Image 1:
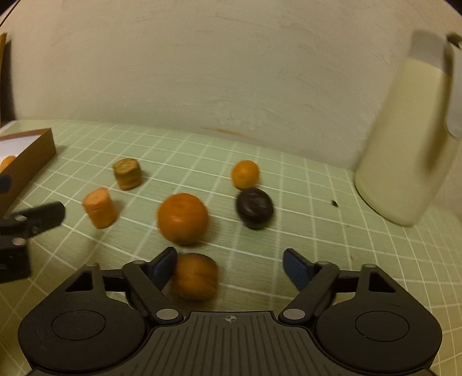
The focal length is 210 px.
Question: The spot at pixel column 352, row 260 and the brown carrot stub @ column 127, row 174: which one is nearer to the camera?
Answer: spot at pixel column 352, row 260

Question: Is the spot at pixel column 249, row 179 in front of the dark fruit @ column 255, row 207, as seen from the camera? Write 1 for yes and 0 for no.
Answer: 0

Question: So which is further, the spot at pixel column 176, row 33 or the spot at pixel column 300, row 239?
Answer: spot at pixel column 176, row 33

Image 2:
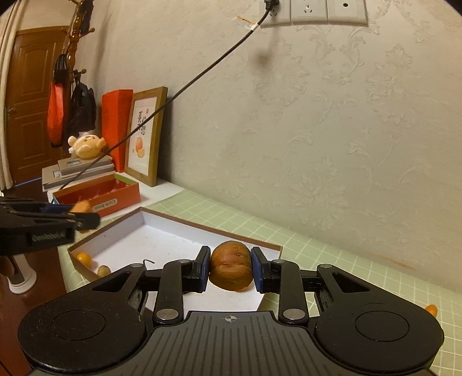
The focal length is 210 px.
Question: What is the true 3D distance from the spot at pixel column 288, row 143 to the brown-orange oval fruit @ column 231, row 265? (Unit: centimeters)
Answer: 41.4

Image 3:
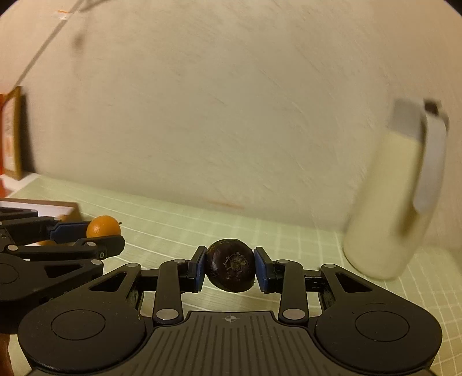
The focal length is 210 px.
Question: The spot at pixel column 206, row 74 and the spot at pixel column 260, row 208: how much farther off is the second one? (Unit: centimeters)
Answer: 9.7

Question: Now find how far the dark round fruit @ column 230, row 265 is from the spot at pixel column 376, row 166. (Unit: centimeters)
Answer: 26.5

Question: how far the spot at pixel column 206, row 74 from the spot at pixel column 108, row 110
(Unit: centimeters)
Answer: 25.1

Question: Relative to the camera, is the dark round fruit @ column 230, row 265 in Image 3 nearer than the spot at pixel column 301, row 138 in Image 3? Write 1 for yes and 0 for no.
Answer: 1

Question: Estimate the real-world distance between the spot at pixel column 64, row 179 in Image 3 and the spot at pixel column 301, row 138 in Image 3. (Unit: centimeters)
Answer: 68.9

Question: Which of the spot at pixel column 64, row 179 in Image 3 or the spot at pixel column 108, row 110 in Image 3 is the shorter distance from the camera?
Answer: spot at pixel column 108, row 110 in Image 3

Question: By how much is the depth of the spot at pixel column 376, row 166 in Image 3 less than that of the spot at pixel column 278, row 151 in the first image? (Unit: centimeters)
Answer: 8.7

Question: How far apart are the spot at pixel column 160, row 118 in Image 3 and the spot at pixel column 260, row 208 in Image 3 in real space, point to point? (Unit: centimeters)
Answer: 27.0

